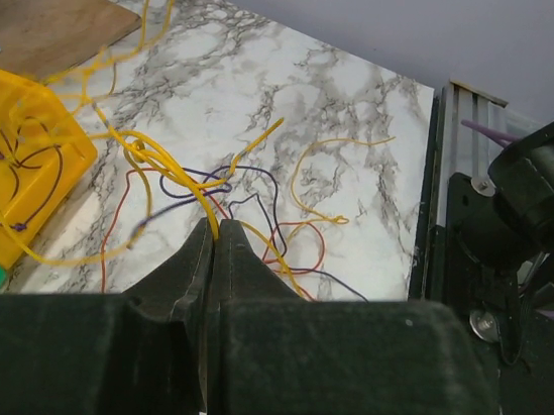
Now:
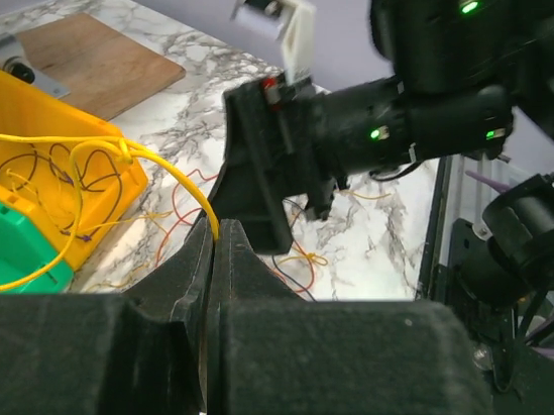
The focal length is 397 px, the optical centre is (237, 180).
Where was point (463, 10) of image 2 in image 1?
out of view
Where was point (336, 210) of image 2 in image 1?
[321, 172]
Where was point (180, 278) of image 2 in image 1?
on the gripper
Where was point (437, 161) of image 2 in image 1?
[429, 109]
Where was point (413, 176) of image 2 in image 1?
[404, 127]
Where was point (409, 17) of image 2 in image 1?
moved
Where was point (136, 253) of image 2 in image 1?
[89, 239]
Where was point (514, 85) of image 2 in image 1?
moved
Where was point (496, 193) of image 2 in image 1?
[495, 142]
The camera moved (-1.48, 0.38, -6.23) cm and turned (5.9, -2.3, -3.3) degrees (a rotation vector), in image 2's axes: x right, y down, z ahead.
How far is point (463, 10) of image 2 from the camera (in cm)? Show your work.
Same point in image 1: out of view, so can't triangulate
Depth ≈ 16.4 cm
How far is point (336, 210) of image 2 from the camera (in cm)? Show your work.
Same point in image 1: (321, 172)
Lens distortion: small
Corrected for the turn = (321, 172) rotated by (-5.9, 2.3, 3.3) degrees = (337, 218)
Parallax in y = 218 − 210 = 8 px, too small to triangulate
Depth ≈ 48.8 cm
